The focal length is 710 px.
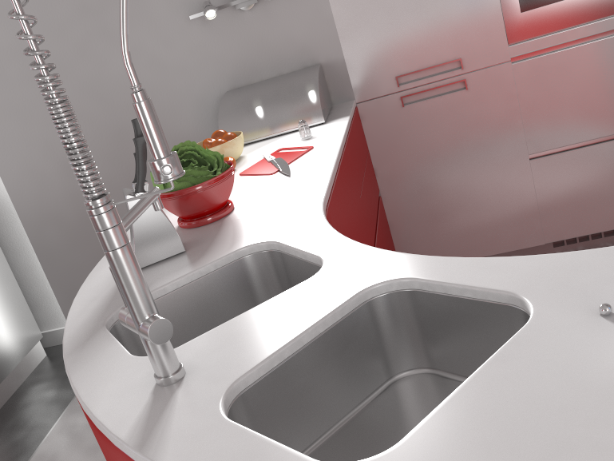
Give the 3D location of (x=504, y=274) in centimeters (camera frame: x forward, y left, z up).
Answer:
(111, -31, -7)

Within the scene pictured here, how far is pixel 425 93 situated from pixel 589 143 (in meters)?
0.66

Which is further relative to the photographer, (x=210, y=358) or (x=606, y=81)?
(x=606, y=81)

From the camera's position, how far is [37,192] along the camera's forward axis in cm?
319

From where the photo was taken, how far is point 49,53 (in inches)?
36.9

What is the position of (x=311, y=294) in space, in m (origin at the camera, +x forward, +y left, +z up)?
(1.25, -0.01, -0.11)

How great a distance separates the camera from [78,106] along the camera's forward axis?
9.89ft

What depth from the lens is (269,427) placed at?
1.08 metres

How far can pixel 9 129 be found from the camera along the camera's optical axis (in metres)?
3.09

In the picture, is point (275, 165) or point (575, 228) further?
point (575, 228)

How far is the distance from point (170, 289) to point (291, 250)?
10.9 inches

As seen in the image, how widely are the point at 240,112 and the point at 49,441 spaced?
1532 mm

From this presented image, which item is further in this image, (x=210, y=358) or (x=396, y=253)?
(x=396, y=253)

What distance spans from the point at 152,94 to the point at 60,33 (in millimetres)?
451

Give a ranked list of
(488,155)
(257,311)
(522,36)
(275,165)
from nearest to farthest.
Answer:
(257,311) < (275,165) < (522,36) < (488,155)

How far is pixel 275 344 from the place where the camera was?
1111mm

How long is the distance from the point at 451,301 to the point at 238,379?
367 mm

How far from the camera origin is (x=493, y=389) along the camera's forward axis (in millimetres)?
849

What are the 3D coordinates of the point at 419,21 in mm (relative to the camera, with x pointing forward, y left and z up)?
(2724, -422, 787)

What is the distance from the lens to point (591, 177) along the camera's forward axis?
113 inches

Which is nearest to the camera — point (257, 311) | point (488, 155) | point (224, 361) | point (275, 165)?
point (224, 361)

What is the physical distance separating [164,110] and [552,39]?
1546 millimetres

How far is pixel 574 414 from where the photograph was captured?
77cm
